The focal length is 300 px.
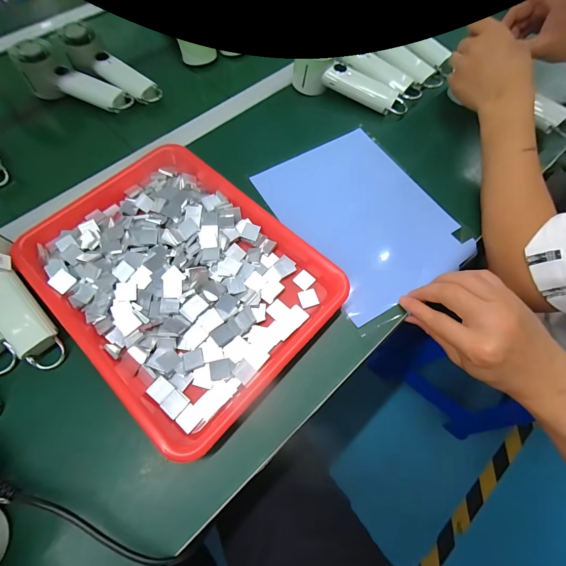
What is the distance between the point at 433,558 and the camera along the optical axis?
0.852 meters

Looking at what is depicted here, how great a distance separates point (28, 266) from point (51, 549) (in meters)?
0.279

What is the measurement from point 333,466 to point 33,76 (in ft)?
3.988

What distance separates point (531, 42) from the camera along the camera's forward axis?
0.446 meters

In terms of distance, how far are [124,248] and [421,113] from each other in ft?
1.630

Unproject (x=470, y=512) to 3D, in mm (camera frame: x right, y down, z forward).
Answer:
(553, 677, 896)

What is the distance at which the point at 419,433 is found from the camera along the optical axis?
40.74 inches

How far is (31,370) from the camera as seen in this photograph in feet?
1.029

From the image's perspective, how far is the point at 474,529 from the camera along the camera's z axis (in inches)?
33.82

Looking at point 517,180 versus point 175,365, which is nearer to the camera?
point 175,365

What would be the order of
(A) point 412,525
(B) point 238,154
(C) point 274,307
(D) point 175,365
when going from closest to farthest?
1. (D) point 175,365
2. (C) point 274,307
3. (B) point 238,154
4. (A) point 412,525

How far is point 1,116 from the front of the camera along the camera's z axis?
1.026 meters

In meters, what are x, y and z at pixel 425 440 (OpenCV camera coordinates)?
(0.479, 0.532, 1.025)

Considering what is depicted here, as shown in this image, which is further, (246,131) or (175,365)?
(246,131)

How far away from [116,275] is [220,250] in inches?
4.73

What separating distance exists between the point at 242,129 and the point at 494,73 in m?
0.355

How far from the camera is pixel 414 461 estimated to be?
1.014 meters

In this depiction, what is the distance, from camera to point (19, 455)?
27.9 centimetres

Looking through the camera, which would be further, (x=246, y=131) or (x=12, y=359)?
(x=246, y=131)

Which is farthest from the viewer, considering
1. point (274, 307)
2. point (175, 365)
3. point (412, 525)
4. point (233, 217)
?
point (412, 525)

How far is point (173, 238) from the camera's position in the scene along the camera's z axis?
0.373 metres

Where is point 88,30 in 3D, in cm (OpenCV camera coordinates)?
(-31.4, -40.9, 49.1)

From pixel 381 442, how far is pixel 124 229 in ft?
3.457
